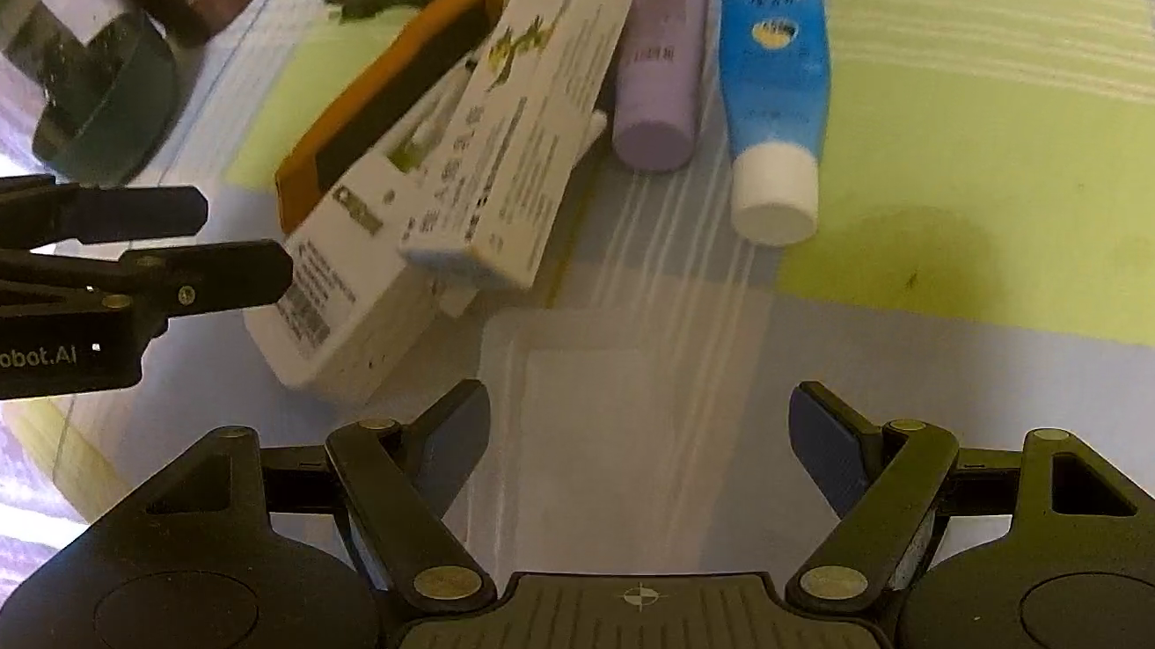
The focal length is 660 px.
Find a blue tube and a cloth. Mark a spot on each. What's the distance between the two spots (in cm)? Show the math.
Blue tube: pixel (774, 103), depth ≈ 21.6 cm
Cloth: pixel (976, 120), depth ≈ 21.6 cm
Offset across the image ≈ 7.8 cm
Depth offset = 21.6 - 21.6 = 0.0 cm
Distance = √(offset across the image² + depth offset²) = √(7.8² + 0.0²) = 7.8 cm
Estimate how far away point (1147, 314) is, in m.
0.169
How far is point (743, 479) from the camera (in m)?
0.188
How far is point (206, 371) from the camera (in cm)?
26.1
